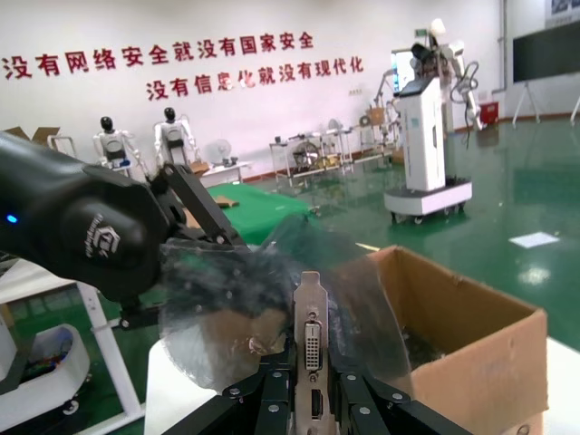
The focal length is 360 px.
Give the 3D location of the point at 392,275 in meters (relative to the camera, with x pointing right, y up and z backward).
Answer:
(0.154, -0.084, -0.542)

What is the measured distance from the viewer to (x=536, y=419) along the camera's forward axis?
0.362 metres

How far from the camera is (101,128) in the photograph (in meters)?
5.035

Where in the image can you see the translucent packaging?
[227, 307]

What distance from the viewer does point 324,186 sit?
518.5 centimetres

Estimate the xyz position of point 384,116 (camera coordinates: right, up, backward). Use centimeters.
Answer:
(153.8, 171.6, -587.7)

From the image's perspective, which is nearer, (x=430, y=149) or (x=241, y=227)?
(x=241, y=227)

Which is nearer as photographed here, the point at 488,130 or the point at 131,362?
the point at 131,362

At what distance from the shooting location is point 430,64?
9.742 ft

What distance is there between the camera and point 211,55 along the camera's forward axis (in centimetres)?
531.5

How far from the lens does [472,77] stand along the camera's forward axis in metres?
2.769

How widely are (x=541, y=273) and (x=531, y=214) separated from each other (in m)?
1.084

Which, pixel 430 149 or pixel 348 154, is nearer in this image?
pixel 430 149

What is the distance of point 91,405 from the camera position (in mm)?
1574

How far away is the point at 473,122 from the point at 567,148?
9.810 feet

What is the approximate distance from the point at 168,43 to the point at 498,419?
19.228ft

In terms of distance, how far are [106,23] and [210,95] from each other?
1.644 meters

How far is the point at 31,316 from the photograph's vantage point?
2.626m
